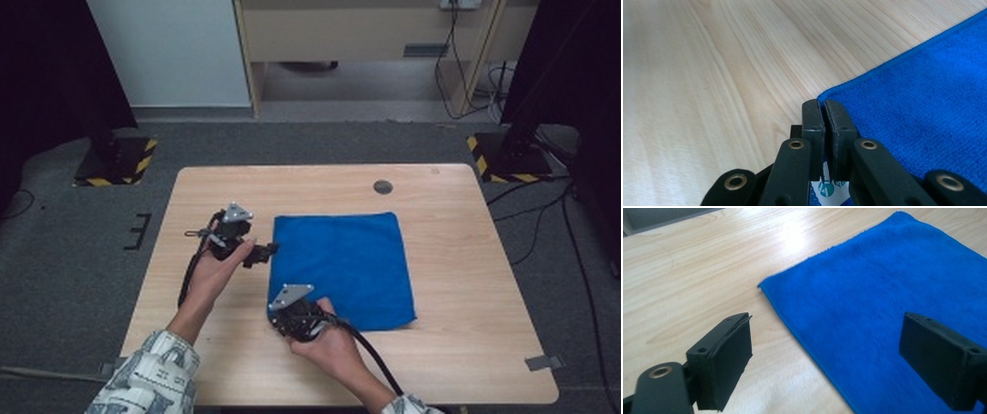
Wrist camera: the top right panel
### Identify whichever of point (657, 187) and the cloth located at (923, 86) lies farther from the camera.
The cloth located at (923, 86) is more distant.

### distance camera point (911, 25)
Roughly 15.8 cm.

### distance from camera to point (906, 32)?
It's about 15.5 cm away.

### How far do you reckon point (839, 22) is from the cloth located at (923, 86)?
Around 8.5 cm, point to point.

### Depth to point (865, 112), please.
Depth: 12.1 cm.

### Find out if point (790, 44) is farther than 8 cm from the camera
Yes.

